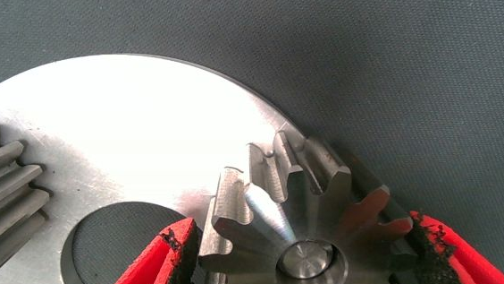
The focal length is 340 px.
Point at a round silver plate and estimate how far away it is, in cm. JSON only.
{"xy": [121, 128], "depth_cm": 9.6}
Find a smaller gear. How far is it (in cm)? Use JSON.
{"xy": [12, 202], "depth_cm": 8.9}
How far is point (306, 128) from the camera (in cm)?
10.7
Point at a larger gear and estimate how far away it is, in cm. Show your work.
Position in the image: (296, 255)
Edge pixels: (206, 227), (389, 267)
Span in the image = √((389 − 206)² + (267 − 227)²) = 187 px
Physical span ≈ 4.4 cm
Distance = focal length × physical span / span in the image = 340 × 4.4 / 187 = 8.0 cm
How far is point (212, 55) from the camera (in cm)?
9.9
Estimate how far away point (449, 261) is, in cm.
7.5
